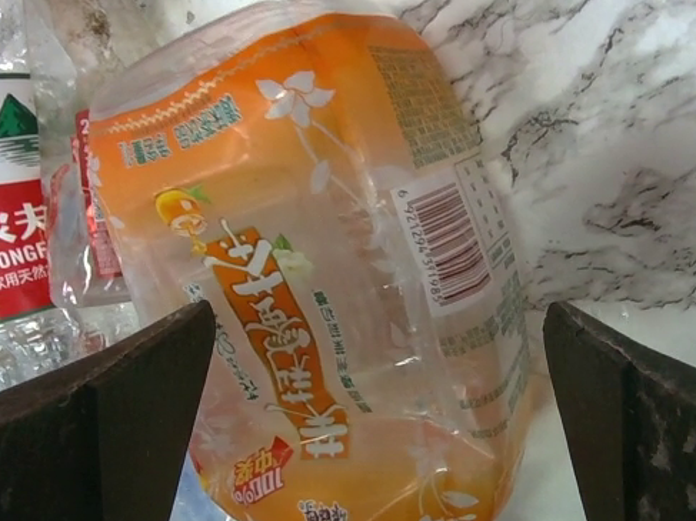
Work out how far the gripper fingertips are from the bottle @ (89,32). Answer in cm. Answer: Around 14.7 cm, I'd say.
